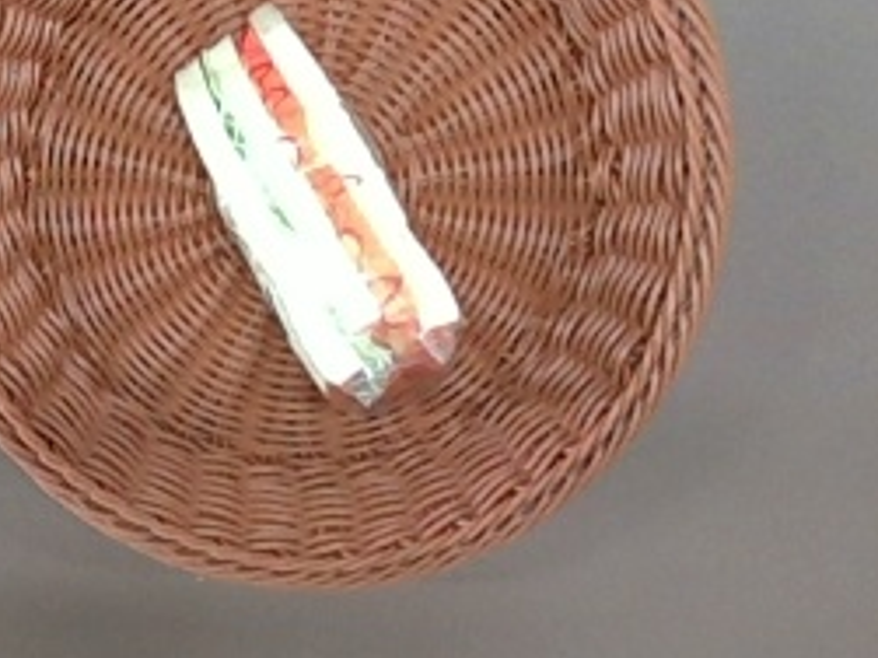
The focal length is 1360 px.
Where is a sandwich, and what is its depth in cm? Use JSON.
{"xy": [313, 208], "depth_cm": 44.3}
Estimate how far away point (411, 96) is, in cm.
50.2
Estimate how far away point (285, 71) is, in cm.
46.7
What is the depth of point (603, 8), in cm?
47.9
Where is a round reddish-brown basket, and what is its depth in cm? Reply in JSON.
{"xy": [57, 225], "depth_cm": 52.6}
